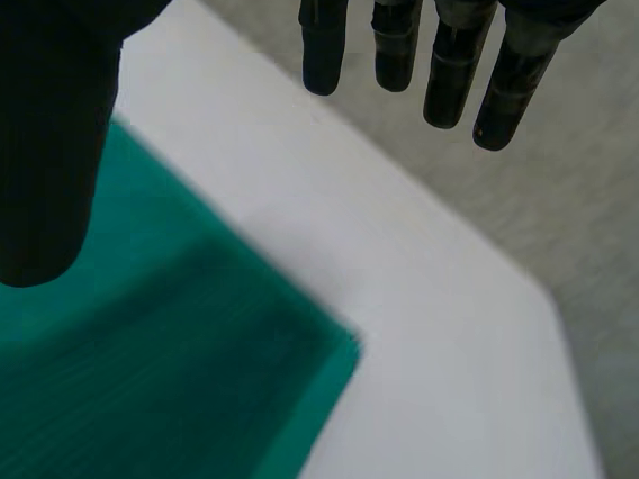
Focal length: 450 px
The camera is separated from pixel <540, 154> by 585 millimetres.
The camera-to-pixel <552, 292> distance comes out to 654 millimetres.
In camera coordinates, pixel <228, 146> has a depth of 419 millimetres.
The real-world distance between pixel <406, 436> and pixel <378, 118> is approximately 458 millimetres.
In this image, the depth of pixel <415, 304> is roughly 401 millimetres.
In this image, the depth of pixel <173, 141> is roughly 371 millimetres.
